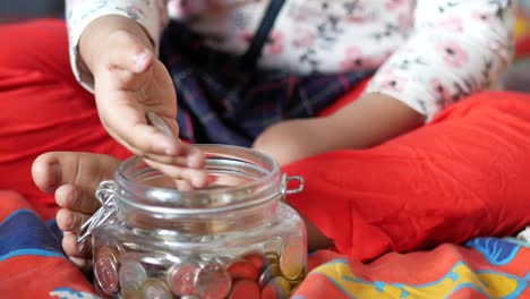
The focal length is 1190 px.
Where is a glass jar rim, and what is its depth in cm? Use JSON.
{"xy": [205, 195], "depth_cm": 62.3}
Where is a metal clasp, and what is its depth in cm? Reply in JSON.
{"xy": [100, 213], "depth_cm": 68.3}
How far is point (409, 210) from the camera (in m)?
0.757
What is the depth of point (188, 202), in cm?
62.5
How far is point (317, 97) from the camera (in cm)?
95.6
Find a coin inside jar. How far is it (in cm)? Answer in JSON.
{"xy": [107, 270], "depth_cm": 65.6}
